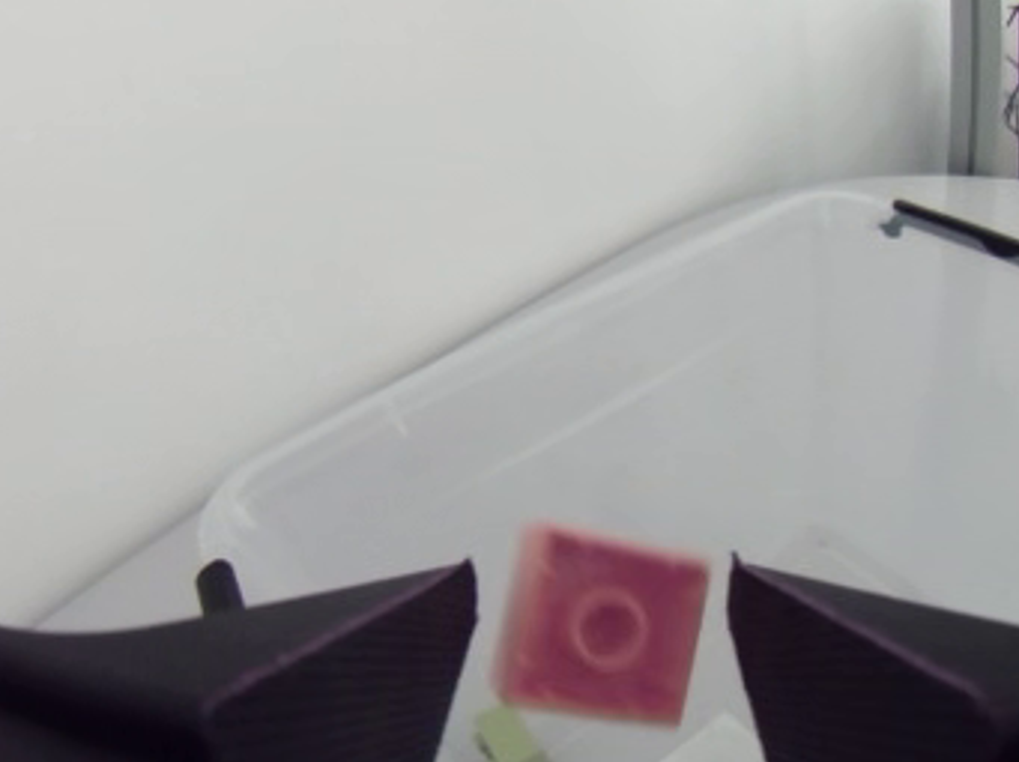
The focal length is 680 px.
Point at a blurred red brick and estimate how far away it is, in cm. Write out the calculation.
Location: (614, 626)
Endpoints: (507, 609), (694, 647)
Span in pixels = sqrt((694 - 507)**2 + (647 - 609)**2) = 191 px
True span ~ 2.8 cm
Depth = focal length * true span / span in pixels = 680 * 2.8 / 191 = 10.0 cm
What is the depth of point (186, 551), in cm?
41.3
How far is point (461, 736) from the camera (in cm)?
28.5
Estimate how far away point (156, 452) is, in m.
0.417
